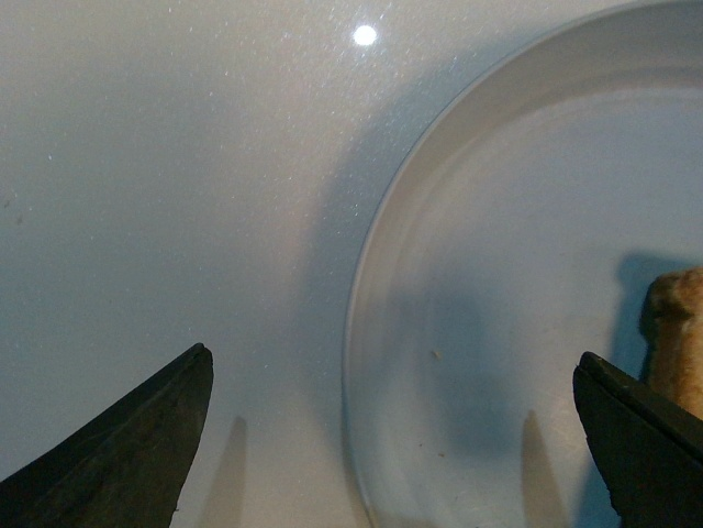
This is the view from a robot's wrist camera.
What lateral correction lines the TCP up with the bread at column 676, row 342? (in centimeters) A rough figure will do. Positive means left.
-8
